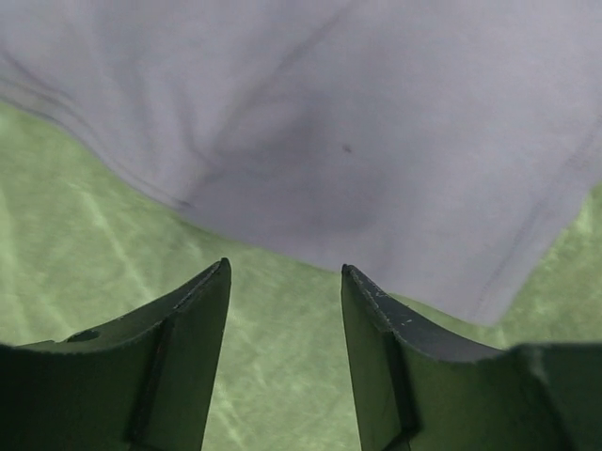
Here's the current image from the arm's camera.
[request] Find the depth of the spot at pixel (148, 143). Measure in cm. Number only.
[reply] 16.6
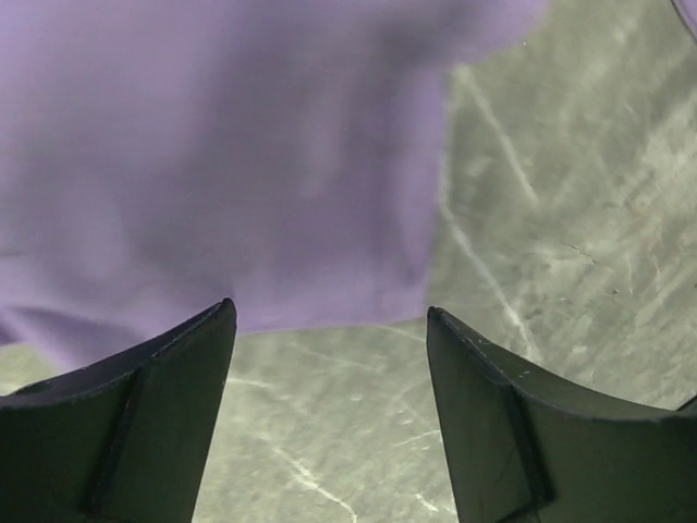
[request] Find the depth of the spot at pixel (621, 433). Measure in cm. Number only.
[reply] 4.5
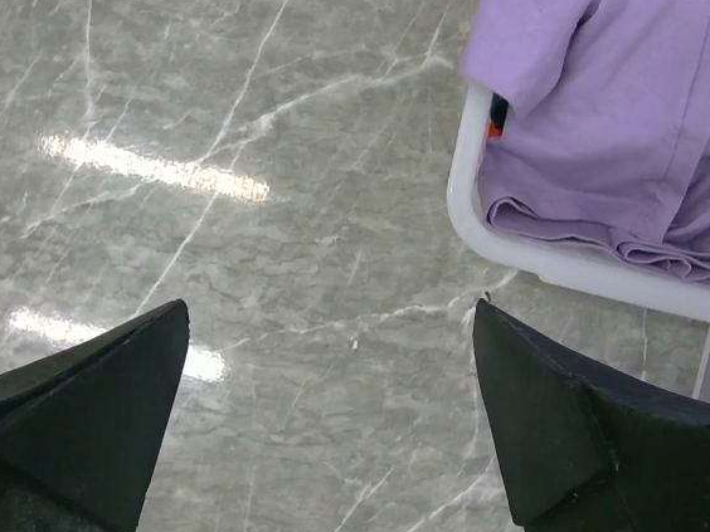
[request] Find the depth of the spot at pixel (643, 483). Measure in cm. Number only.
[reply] 6.6
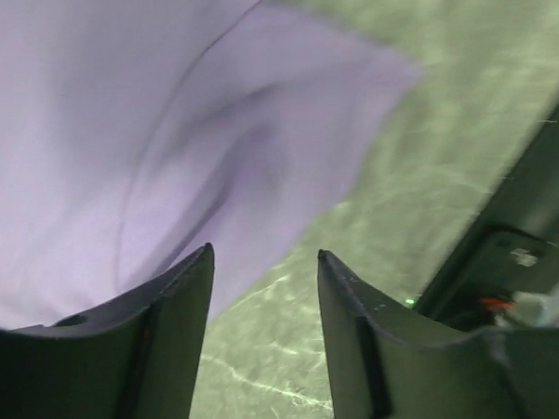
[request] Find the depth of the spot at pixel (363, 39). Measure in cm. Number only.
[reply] 18.0
